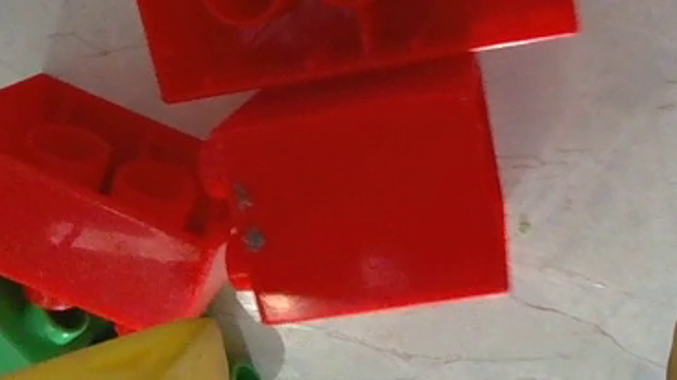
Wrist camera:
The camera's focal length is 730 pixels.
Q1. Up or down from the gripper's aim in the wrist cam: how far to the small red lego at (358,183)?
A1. 1.5 cm up

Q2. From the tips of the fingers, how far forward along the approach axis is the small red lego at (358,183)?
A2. 1.8 cm

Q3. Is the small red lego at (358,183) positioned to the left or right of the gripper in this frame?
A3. left

